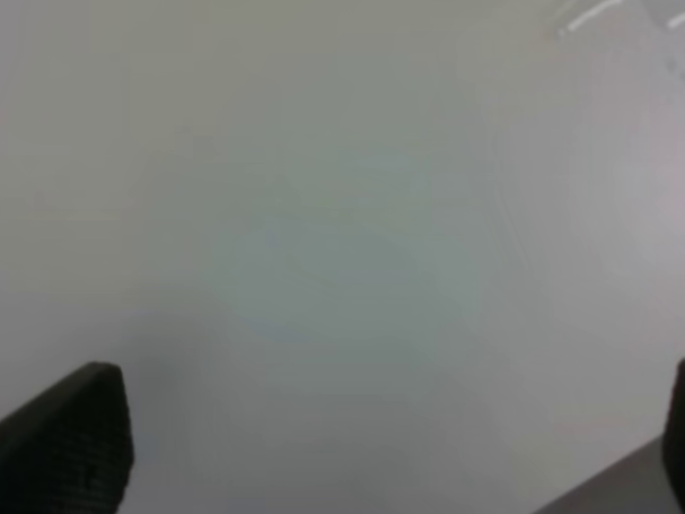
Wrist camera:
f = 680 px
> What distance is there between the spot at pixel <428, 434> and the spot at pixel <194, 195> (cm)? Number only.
9.3
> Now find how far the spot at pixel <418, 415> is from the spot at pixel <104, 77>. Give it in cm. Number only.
13.0
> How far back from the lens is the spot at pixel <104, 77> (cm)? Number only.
19.7
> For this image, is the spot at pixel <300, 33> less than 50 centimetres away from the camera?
yes
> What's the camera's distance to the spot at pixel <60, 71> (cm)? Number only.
19.7
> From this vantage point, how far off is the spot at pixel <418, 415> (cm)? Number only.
19.0
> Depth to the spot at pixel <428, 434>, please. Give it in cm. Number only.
18.9
